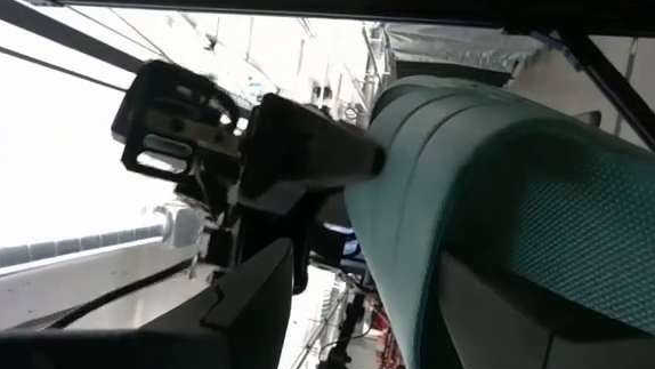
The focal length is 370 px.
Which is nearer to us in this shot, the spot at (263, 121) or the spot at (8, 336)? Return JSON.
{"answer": "spot at (8, 336)"}
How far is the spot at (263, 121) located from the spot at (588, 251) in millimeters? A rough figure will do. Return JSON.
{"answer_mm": 149}
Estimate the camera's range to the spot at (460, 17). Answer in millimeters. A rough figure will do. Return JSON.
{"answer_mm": 442}
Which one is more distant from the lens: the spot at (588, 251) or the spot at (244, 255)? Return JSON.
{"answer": "spot at (244, 255)"}
